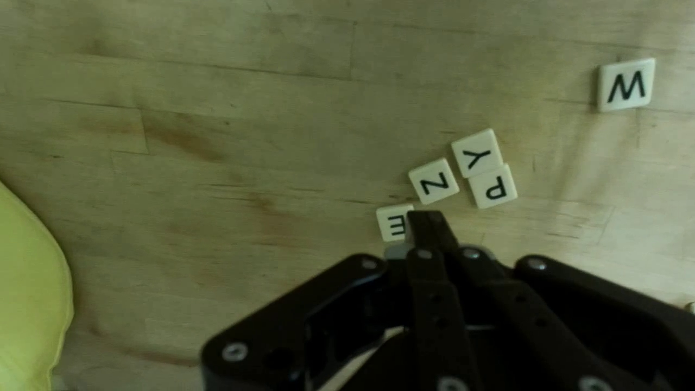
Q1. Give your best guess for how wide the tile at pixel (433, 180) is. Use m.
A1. 0.018 metres.

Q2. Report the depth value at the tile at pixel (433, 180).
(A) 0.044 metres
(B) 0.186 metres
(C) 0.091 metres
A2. (B)

